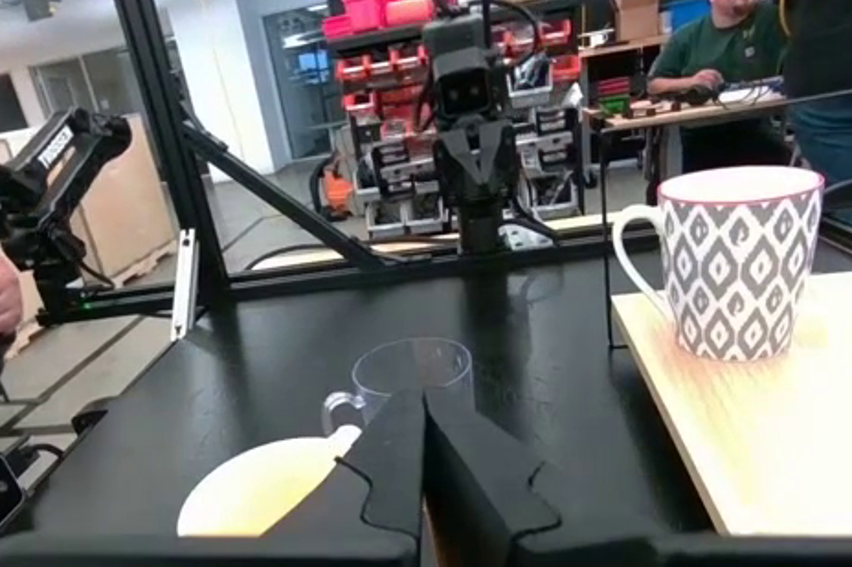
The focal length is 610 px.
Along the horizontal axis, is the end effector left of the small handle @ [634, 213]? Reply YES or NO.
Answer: YES
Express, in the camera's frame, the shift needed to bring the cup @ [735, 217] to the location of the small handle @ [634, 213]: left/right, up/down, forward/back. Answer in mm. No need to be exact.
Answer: 25 to the left, 10 up and 56 forward
